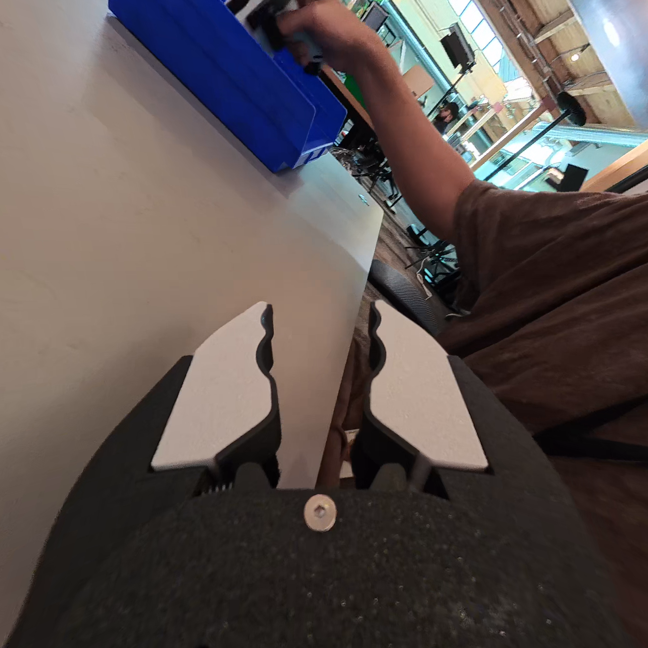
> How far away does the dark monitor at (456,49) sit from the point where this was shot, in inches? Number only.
80
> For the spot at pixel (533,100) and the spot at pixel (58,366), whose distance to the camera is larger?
spot at pixel (533,100)
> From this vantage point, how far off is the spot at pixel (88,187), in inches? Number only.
8
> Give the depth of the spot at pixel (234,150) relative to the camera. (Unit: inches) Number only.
14
